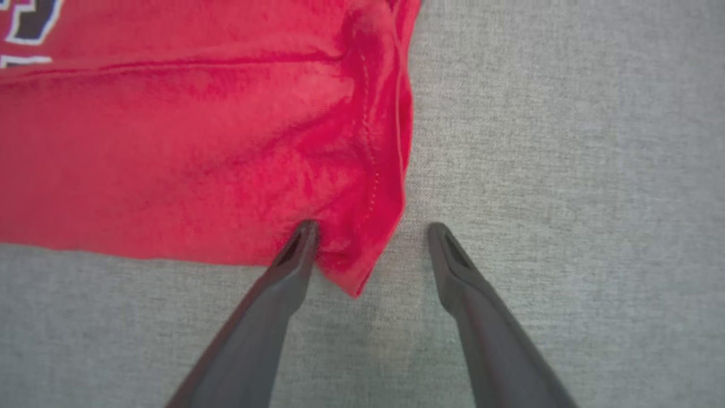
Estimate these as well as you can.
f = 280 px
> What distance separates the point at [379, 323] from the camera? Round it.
It's 4 inches away.
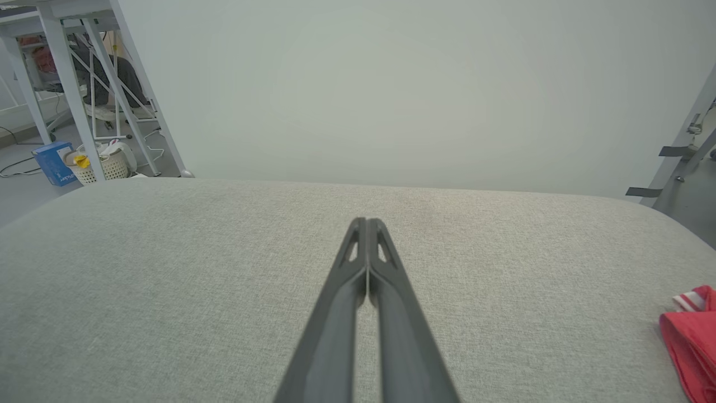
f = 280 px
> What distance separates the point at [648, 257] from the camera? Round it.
It's 11 inches away.
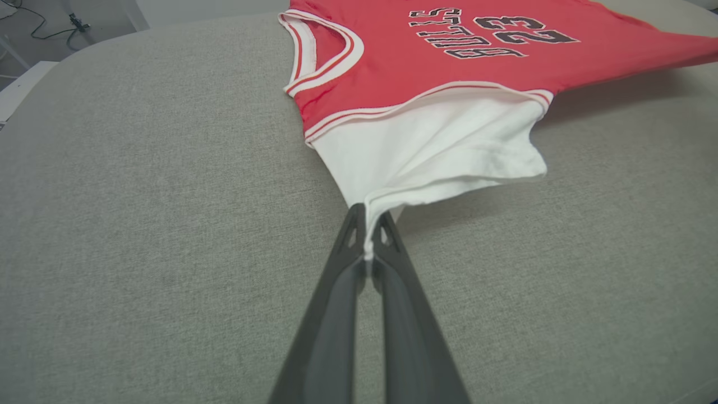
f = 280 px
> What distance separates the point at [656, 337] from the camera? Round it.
It's 6 inches away.
